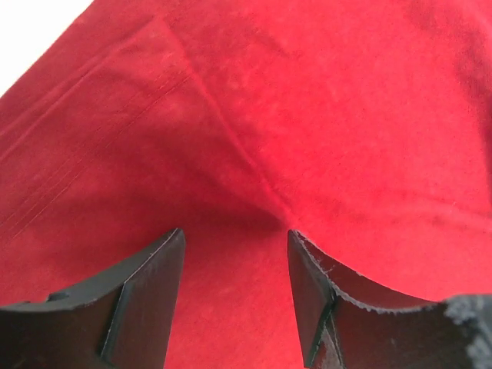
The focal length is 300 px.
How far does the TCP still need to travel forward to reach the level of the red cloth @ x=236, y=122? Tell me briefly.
Roughly 3.9 centimeters ahead of the tips.
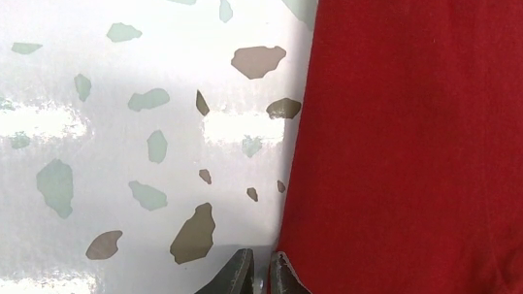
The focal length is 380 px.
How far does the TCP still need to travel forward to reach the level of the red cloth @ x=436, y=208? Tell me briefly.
Roughly 2.6 centimeters ahead of the tips.
